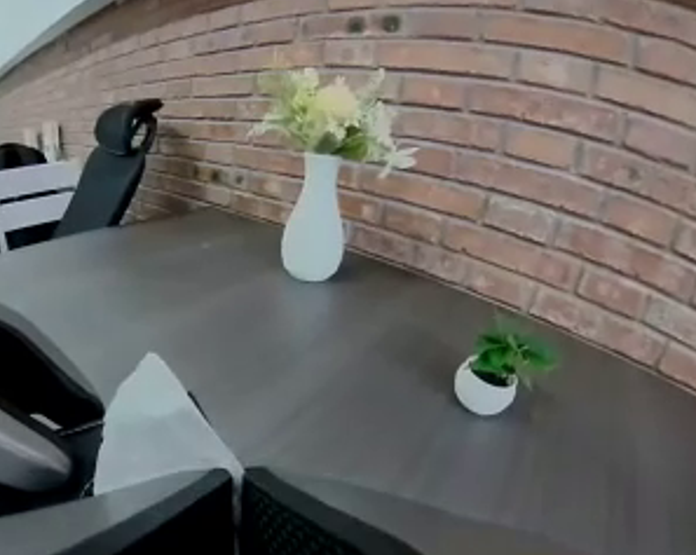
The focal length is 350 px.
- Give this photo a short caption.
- Flower vase and potted plant by a brick wall
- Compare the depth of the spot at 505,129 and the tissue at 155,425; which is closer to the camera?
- The tissue at 155,425
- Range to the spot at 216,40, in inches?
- 30.9 inches
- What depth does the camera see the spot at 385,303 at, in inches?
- 22.4 inches
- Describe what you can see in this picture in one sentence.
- A white vase of pale flowers and a small green plant in a round white pot stand on a dark table beside a brick wall, with a black office chair on the left and part of a gripper in the foreground.
